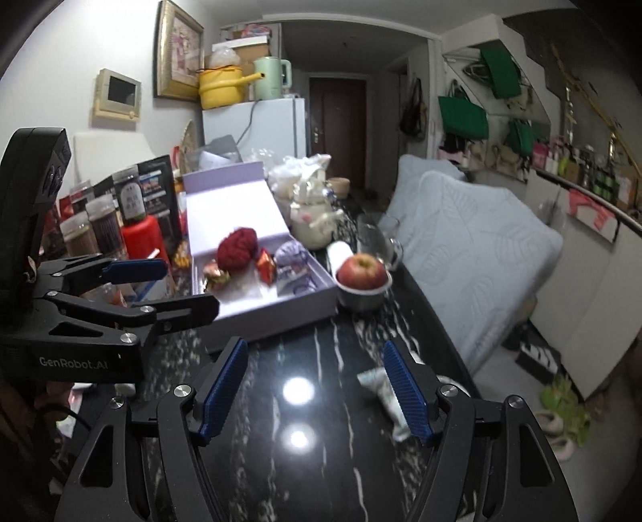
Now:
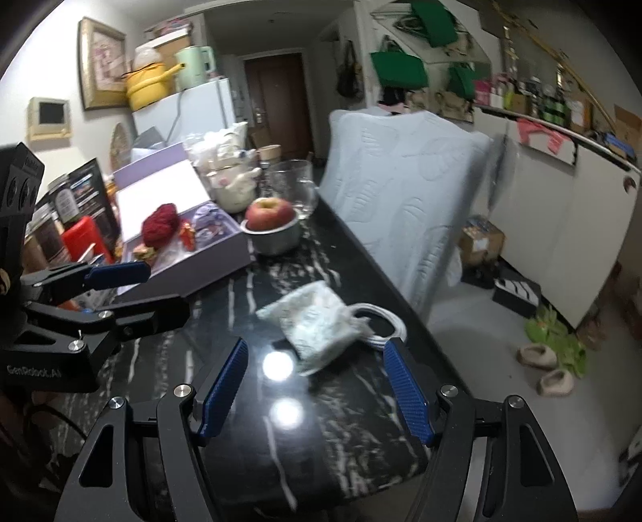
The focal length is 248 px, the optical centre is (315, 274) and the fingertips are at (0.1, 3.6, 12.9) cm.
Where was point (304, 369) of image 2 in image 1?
[397, 434]
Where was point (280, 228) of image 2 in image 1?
[374, 290]
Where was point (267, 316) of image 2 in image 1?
[367, 383]
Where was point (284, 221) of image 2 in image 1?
[378, 284]
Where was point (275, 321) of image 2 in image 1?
[373, 388]
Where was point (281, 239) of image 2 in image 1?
[371, 299]
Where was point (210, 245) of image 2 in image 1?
[303, 294]
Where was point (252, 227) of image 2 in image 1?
[346, 282]
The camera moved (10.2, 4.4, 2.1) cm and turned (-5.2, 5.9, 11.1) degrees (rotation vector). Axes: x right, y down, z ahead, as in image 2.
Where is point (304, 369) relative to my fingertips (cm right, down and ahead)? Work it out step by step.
Same point in image 1: (397, 434)
Lens distortion: too large to triangulate
Estimated depth ≈ 21.1 cm
Right of the camera ≈ -1.0 cm
Down from the camera ≈ 8.5 cm
From the fingertips = (right, down, depth) − fingertips = (-1.0, 8.5, 21.1) − (0.1, 3.6, 12.9) = (-1.1, 4.9, 8.2) cm
Between the fingers? no
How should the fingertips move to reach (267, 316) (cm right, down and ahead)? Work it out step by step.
Same point in image 1: (367, 383)
Lens distortion: too large to triangulate
Estimated depth ≈ 25.0 cm
Right of the camera ≈ -5.0 cm
Down from the camera ≈ 4.3 cm
From the fingertips = (right, down, depth) − fingertips = (-5.0, 4.3, 25.0) − (0.1, 3.6, 12.9) = (-5.1, 0.7, 12.1) cm
Between the fingers? no
